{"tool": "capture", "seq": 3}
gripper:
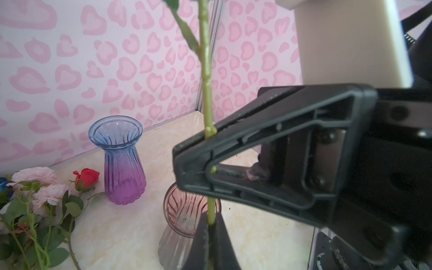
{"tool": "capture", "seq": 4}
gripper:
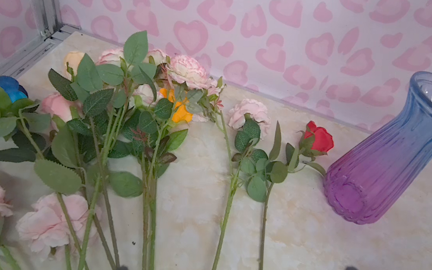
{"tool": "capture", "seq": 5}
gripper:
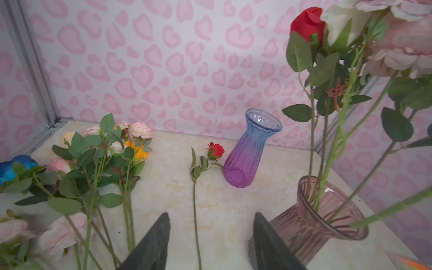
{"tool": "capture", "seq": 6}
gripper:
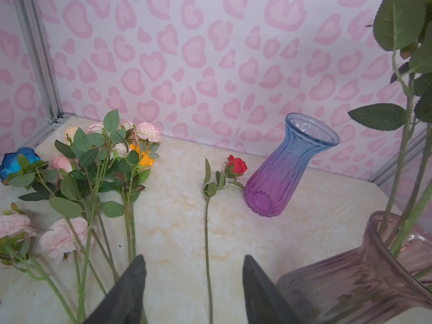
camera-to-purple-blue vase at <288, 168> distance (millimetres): 393
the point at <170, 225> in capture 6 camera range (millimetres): 368
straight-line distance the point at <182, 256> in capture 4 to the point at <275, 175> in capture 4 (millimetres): 172
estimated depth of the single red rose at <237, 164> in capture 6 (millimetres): 516
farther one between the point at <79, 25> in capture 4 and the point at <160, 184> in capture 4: point at <79, 25> in capture 4
